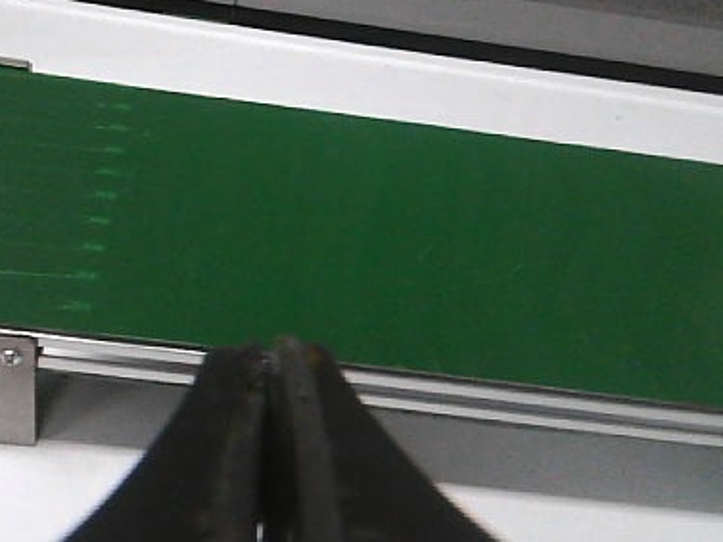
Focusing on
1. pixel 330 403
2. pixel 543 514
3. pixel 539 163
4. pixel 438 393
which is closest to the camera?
pixel 330 403

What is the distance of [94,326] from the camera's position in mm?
335

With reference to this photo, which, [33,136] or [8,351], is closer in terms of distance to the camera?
[8,351]

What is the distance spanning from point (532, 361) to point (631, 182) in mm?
130

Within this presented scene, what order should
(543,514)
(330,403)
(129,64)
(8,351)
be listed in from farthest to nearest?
1. (129,64)
2. (543,514)
3. (8,351)
4. (330,403)

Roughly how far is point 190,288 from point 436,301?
0.322 feet

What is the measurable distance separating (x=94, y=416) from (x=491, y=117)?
31.7 centimetres

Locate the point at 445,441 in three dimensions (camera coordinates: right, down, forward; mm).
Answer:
(36, 74, 425)

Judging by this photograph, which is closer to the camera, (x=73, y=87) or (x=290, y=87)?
(x=73, y=87)

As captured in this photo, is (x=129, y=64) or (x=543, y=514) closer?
(x=543, y=514)

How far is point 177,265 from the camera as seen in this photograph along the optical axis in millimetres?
363

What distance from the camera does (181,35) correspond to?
1.893ft

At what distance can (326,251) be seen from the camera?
1.268ft

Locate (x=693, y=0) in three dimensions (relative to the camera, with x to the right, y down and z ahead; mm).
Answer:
(204, -168, 598)

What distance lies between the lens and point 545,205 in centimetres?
43.6

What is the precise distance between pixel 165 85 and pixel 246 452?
47.6 cm

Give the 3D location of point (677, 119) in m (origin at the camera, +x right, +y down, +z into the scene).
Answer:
(0.203, -0.099, 0.630)

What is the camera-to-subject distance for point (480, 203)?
428 mm

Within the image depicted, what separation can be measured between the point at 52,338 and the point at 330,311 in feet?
0.344

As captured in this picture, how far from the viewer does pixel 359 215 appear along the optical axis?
40.5cm

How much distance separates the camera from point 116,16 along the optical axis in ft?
1.891

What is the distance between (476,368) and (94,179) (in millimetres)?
173

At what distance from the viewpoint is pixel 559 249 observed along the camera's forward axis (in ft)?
1.368
